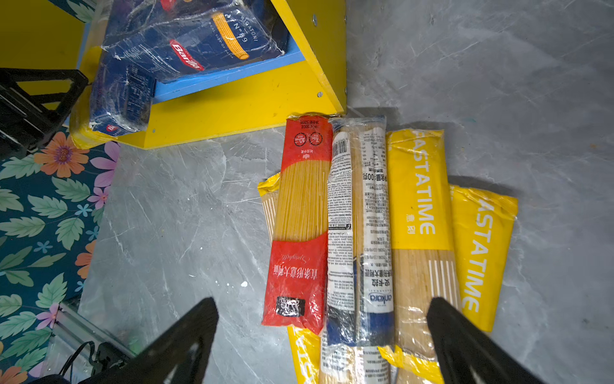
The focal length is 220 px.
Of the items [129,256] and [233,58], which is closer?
[233,58]

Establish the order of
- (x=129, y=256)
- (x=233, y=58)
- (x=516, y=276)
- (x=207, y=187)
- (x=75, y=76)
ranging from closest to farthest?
1. (x=233, y=58)
2. (x=516, y=276)
3. (x=75, y=76)
4. (x=207, y=187)
5. (x=129, y=256)

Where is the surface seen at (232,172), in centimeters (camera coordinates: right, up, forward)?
(-17.3, 2.4, 42.1)

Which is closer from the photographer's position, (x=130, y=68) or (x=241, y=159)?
(x=130, y=68)

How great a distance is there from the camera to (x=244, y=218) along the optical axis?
393 millimetres

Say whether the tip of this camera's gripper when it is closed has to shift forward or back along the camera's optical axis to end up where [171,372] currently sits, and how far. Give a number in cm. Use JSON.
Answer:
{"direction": "back", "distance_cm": 2.1}

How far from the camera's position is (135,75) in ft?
0.934

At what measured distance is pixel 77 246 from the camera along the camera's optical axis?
22.90 inches

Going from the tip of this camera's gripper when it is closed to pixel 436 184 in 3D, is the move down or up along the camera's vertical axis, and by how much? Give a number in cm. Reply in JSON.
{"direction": "up", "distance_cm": 5.1}

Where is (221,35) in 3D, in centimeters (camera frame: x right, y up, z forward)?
(-9.5, 13.2, 20.2)

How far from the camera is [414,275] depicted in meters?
0.242

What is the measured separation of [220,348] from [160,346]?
0.391 m

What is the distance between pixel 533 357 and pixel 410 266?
15.2 cm

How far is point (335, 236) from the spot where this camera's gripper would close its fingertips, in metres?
0.174

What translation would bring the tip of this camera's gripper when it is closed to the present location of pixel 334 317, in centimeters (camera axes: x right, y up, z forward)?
(1.7, -9.3, 15.5)

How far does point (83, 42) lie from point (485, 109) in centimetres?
70.8

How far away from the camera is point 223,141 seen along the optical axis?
44.4 cm

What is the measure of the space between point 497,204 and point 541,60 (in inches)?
7.34

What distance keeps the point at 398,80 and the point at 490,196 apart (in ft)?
0.648

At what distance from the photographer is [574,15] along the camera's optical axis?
0.865ft

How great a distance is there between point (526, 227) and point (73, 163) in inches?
37.07

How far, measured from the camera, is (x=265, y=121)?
396 mm

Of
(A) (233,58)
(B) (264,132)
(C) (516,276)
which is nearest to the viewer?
(A) (233,58)

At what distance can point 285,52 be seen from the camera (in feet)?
0.742

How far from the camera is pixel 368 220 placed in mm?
257

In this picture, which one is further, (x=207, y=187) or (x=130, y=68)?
(x=207, y=187)

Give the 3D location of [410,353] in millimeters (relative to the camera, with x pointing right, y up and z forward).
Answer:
(93, -165, 226)
